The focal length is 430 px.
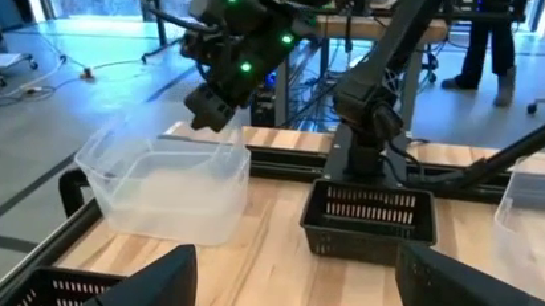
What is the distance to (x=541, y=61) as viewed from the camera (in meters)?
4.20

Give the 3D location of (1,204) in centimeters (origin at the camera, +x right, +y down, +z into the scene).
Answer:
(-142.5, 27.1, 217.7)

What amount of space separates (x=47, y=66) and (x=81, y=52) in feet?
1.68

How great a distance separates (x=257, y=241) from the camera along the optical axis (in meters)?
0.57

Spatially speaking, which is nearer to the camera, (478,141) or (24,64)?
(478,141)

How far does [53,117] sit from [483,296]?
3608 millimetres

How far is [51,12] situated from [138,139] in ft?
17.73

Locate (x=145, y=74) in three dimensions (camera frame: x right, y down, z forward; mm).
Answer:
(-1204, -732, 4075)

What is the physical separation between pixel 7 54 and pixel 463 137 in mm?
4146

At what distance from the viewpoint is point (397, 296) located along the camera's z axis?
47.7 centimetres

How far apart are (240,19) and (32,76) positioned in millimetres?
4275

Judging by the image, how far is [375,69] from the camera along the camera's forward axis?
0.61 metres

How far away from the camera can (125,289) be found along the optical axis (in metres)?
0.08

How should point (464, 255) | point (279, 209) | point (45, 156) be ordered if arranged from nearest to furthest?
point (464, 255) → point (279, 209) → point (45, 156)

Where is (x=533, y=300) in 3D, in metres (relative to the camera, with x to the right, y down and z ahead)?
(0.045, 0.025, 0.073)

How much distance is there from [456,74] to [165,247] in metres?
3.63

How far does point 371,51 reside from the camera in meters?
0.63

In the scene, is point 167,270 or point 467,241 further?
point 467,241

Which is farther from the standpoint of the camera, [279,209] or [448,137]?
[448,137]

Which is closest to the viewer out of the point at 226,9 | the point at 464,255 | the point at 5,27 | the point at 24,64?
the point at 226,9

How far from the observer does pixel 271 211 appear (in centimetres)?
63.1

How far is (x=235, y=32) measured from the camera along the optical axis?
18.96 inches

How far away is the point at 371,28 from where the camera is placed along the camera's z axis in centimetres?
158.0
